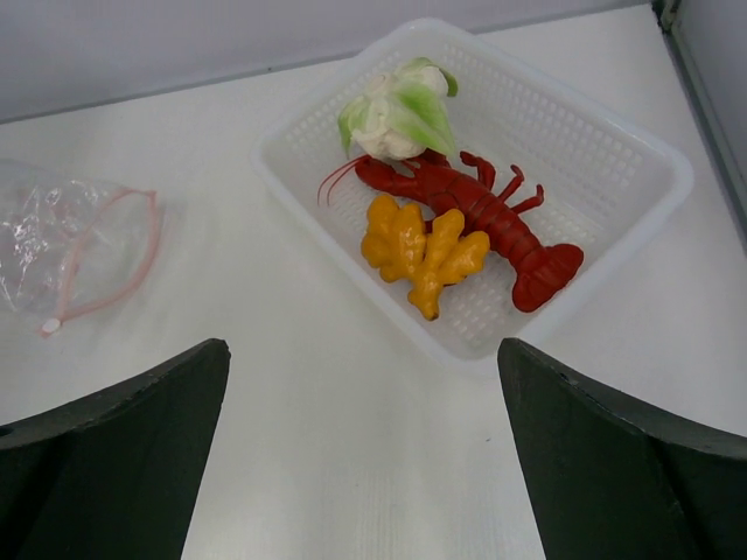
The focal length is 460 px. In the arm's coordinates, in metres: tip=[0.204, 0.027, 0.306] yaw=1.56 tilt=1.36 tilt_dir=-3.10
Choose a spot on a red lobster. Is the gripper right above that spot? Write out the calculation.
Red lobster: pixel (437, 186)
Going straight down, the gripper lands at: (438, 458)
Error right in the picture ≈ 0.019 m
Error up in the picture ≈ 0.245 m
Picture right, in the arm's axes = (cos(yaw), sin(yaw)) = (cos(1.56), sin(1.56)) = (0.011, 1.000)
Picture up, in the arm's axes = (-sin(yaw), cos(yaw)) = (-1.000, 0.011)
Move = error right × picture right + error up × picture up = 0.019 × (0.011, 1.000) + 0.245 × (-1.000, 0.011) = (-0.245, 0.022) m
Target = tip + move = (0.204, 0.027) + (-0.245, 0.022) = (-0.041, 0.049) m
Distance to move = √((-0.245)² + 0.022²) = 0.246 m
Lined up (within 0.02 m)? 0.246 ≥ 0.02, so no
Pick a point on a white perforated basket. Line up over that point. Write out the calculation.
White perforated basket: pixel (613, 181)
Going straight down, the gripper lands at: (438, 458)
Error right in the picture ≈ 0.181 m
Error up in the picture ≈ 0.230 m
Picture right, in the arm's axes = (cos(yaw), sin(yaw)) = (cos(1.56), sin(1.56)) = (0.011, 1.000)
Picture up, in the arm's axes = (-sin(yaw), cos(yaw)) = (-1.000, 0.011)
Move = error right × picture right + error up × picture up = 0.181 × (0.011, 1.000) + 0.230 × (-1.000, 0.011) = (-0.228, 0.184) m
Target = tip + move = (0.204, 0.027) + (-0.228, 0.184) = (-0.024, 0.211) m
Distance to move = √((-0.228)² + 0.184²) = 0.293 m
Lined up before moving (within 0.02 m)? 0.293 ≥ 0.02, so no
